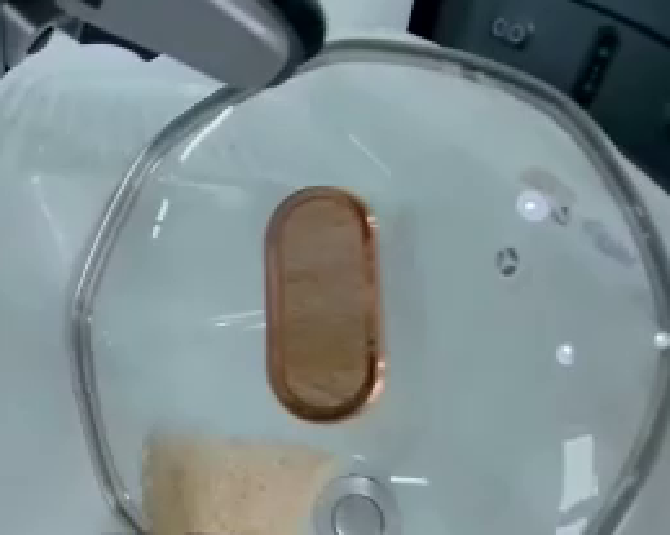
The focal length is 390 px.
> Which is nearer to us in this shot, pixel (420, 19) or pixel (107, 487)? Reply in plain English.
It's pixel (107, 487).
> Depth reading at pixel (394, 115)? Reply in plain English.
Close to 13.3 inches.
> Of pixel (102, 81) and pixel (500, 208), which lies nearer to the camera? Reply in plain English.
Going with pixel (500, 208).
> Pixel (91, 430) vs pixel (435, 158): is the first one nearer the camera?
Yes.
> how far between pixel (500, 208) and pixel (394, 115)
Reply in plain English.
It's about 5.1 inches.
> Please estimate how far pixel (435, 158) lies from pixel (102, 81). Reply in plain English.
I'd say 11.9 inches.
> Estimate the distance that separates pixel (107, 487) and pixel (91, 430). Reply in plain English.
Just about 1.5 inches.
